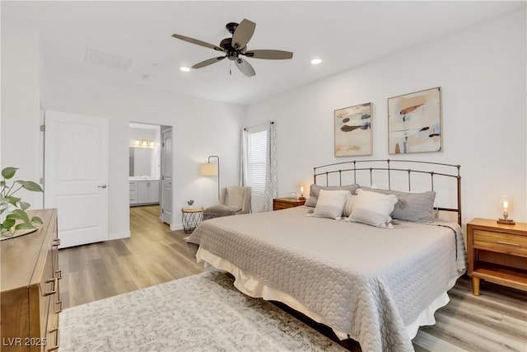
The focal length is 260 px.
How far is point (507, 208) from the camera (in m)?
2.52
